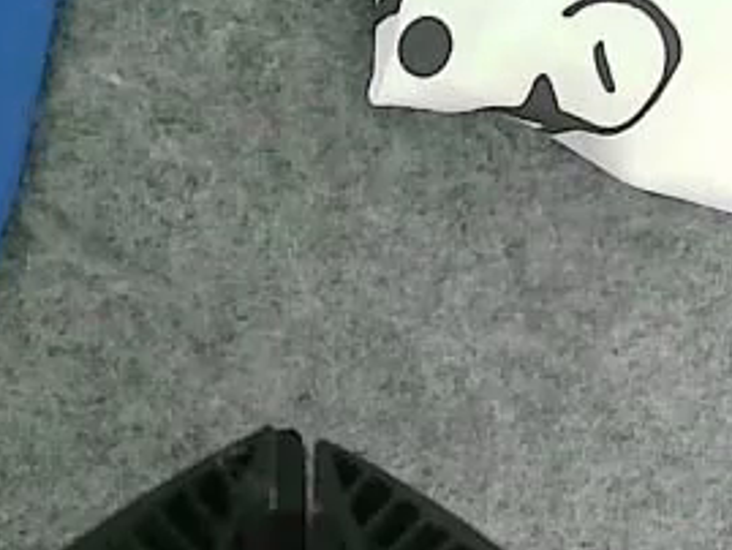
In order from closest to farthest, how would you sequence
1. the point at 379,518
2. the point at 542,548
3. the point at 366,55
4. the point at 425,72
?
the point at 379,518 → the point at 425,72 → the point at 366,55 → the point at 542,548

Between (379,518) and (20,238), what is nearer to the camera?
(379,518)

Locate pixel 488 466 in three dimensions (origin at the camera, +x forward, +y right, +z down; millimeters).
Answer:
(270, 27, 42)

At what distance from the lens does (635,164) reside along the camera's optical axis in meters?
0.24

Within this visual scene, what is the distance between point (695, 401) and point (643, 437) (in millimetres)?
14

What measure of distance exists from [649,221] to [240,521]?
0.549 feet

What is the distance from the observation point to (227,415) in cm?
25.8

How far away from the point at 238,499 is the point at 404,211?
0.14 metres

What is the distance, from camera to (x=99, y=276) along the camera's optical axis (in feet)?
0.81

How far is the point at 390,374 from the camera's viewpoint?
262mm

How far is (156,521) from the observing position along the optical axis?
4.62 inches

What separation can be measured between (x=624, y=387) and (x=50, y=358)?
0.12 meters

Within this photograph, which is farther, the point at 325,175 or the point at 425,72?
the point at 325,175

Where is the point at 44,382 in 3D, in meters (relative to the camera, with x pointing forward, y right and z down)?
(0.250, -0.065, 0.022)

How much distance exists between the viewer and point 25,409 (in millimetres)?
250

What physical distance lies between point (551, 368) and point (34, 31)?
0.13m

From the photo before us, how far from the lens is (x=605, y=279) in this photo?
0.27 metres

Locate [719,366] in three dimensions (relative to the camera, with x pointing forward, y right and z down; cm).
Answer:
(27.6, 8.0, 2.1)

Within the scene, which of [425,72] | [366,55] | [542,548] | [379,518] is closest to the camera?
[379,518]

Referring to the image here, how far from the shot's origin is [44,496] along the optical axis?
0.25m

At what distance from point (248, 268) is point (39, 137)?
48 millimetres

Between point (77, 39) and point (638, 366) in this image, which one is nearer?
point (77, 39)

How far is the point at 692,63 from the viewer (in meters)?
0.23
